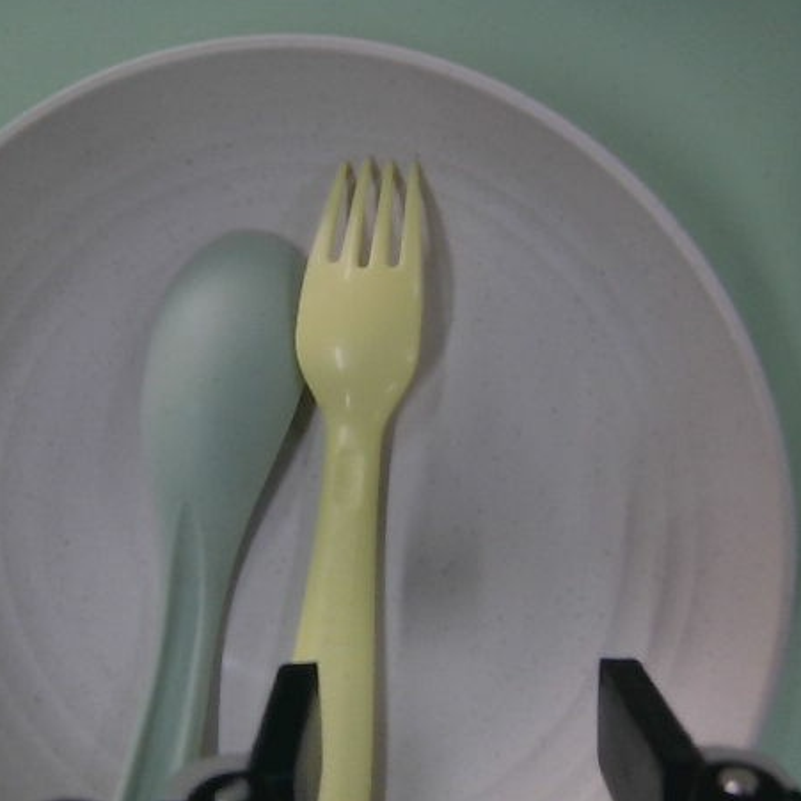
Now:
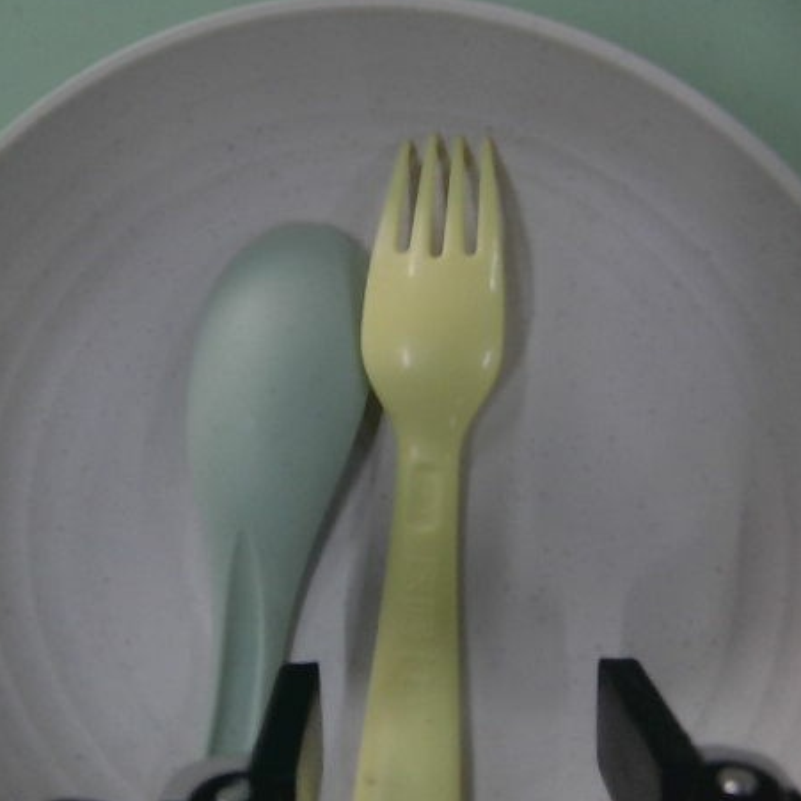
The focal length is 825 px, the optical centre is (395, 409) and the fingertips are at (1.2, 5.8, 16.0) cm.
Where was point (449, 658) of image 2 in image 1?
[366, 622]
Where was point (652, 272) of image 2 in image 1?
[556, 287]
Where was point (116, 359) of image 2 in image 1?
[82, 346]
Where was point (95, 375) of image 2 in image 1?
[62, 360]
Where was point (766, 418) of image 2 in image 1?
[650, 420]
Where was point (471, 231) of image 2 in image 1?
[395, 245]
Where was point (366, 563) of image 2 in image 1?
[297, 536]
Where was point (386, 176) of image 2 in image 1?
[325, 193]
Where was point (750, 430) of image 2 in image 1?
[637, 430]
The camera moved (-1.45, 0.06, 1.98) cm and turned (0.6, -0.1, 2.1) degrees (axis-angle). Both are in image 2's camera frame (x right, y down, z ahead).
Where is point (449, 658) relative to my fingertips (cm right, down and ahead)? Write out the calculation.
Same point in image 1: (366, 622)
Lens distortion: small
With the camera's turn undone = (366, 622) rotated by (-0.6, 0.1, -2.1) degrees = (375, 632)
Disparity in x = 375 - 449 = -74 px
Pixels from centre = 375 - 395 = -20 px
Depth = (focal length * move right - pixels from centre * move ahead) / disparity = (825 * (-1.45) - (-20) * 1.98) / (-74) = (-1196.25 - (-39.6)) / (-74) = -1156.65 / (-74) = 15.6 cm
Right of the camera = (x - centre x) * depth / focal length = (449 - 395) * 15.6 / 825 = 1.0 cm
Down from the camera = (y - centre y) * depth / focal length = (658 - 409) * 15.6 / 825 = 4.7 cm
From the fingertips = (right, down, depth) - fingertips = (1.0, 4.7, 15.6) - (1.2, 5.8, 16.0) = (-0.2, -1.1, -0.4) cm
Would closing now pinch that exact spot? maybe
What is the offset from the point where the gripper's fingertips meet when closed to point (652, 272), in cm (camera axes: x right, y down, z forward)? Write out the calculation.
Same point in image 1: (556, 287)
Lens distortion: small
With the camera's turn undone = (556, 287) rotated by (-0.6, 0.1, -2.1) degrees = (553, 290)
Disparity in x = 553 - 652 = -99 px
Pixels from centre = 553 - 395 = 158 px
Depth = (focal length * move right - pixels from centre * move ahead) / disparity = (825 * (-1.45) - 158 * 1.98) / (-99) = (-1196.25 - 312.84) / (-99) = -1509.09 / (-99) = 15.2 cm
Right of the camera = (x - centre x) * depth / focal length = (652 - 395) * 15.2 / 825 = 4.7 cm
Down from the camera = (y - centre y) * depth / focal length = (272 - 409) * 15.2 / 825 = -2.5 cm
From the fingertips = (right, down, depth) - fingertips = (4.7, -2.5, 15.2) - (1.2, 5.8, 16.0) = (3.5, -8.3, -0.8) cm
Would closing now pinch that exact spot? no
